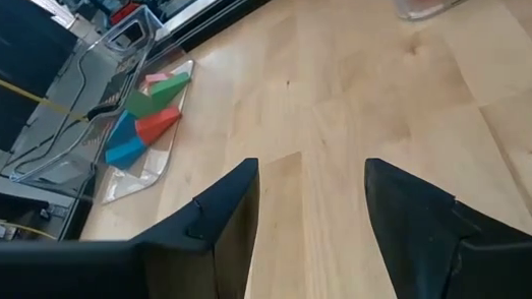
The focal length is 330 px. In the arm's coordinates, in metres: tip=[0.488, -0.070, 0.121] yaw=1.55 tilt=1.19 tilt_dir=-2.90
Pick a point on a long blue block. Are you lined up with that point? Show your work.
Long blue block: at (122, 156)
Spot straight below the gripper: (425, 283)
Gap right in the image ≈ -0.340 m
Gap up in the image ≈ 0.215 m
Image right, in the arm's axes = (cos(yaw), sin(yaw)) = (cos(1.55), sin(1.55)) = (0.021, 1.000)
Image up, in the arm's axes = (-sin(yaw), cos(yaw)) = (-1.000, 0.021)
Move = gap right · image right + gap up · image up = -0.340 · (0.021, 1.000) + 0.215 · (-1.000, 0.021) = (-0.222, -0.335) m
New position = tip + move = (0.488, -0.070) + (-0.222, -0.335) = (0.266, -0.405) m
Length of the move = √((-0.222)² + (-0.335)²) = 0.402 m
Lined up (within 0.02 m)? 0.402 ≥ 0.02, so no
